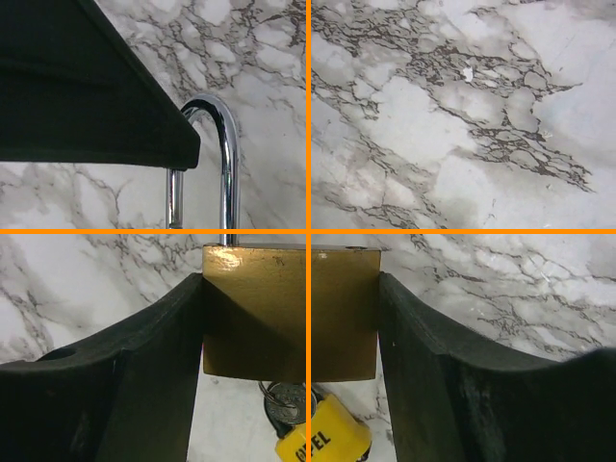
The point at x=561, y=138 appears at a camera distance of 8.1 inches.
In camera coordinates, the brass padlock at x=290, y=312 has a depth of 5.4 inches.
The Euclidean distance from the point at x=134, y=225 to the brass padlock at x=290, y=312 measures 7.1 inches.
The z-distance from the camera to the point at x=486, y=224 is 8.4 inches.
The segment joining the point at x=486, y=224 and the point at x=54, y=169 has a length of 12.1 inches.
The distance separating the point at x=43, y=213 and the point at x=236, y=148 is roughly 9.1 inches.
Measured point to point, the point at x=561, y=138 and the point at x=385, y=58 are 4.3 inches apart.
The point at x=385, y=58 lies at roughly 9.0 inches from the camera.
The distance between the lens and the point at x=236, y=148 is 5.7 inches.
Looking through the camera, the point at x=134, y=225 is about 10.6 inches away.
